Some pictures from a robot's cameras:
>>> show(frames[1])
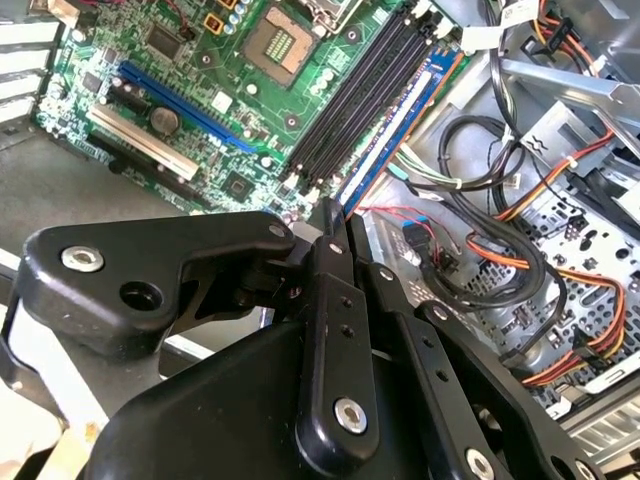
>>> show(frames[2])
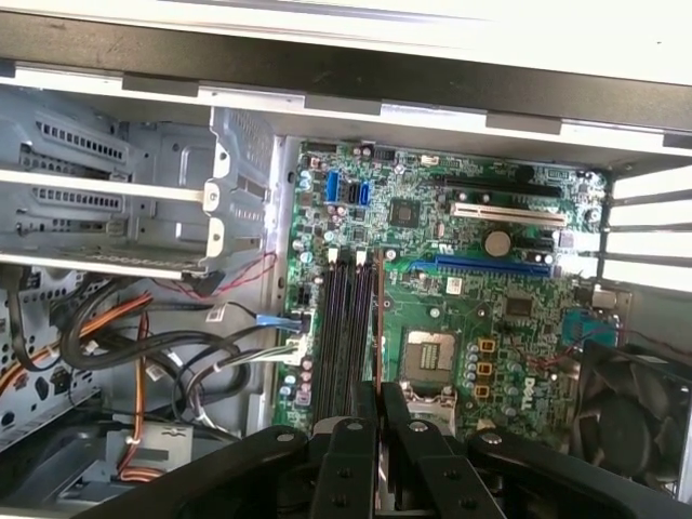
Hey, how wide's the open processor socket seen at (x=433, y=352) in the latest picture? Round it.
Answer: around 4 cm
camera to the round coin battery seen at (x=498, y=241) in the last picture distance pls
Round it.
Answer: around 33 cm
